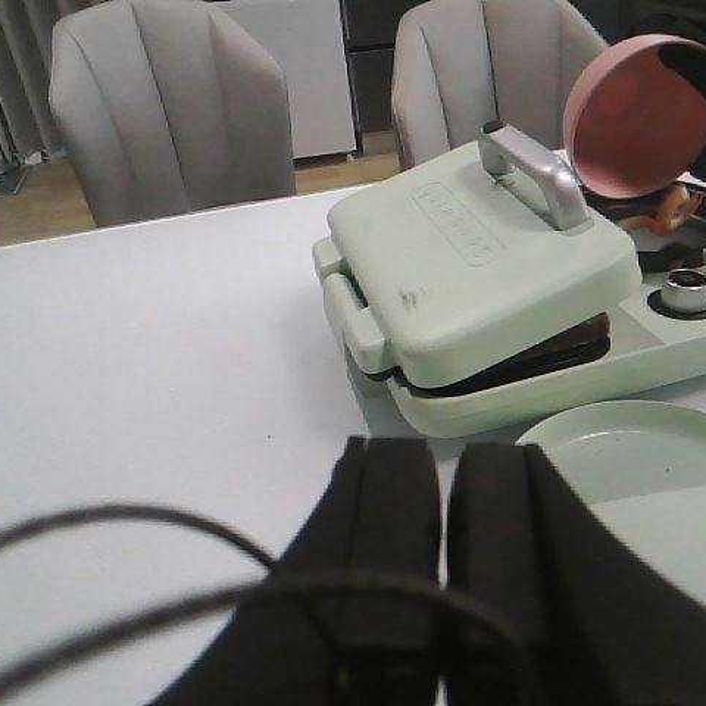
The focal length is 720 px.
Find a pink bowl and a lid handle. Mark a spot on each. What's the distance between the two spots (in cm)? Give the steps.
Pink bowl: at (636, 121), depth ≈ 58.9 cm
Lid handle: at (505, 147), depth ≈ 51.3 cm
Offset in the image plane ≈ 11.9 cm
Depth offset = 58.9 − 51.3 = 7.6 cm
Straight-line distance = √(offset in the image plane² + depth offset²) = √(11.9² + 7.6²) = 14.1 cm
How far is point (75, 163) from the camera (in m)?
1.486
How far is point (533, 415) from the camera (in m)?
0.471
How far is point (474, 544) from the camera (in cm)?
9.0
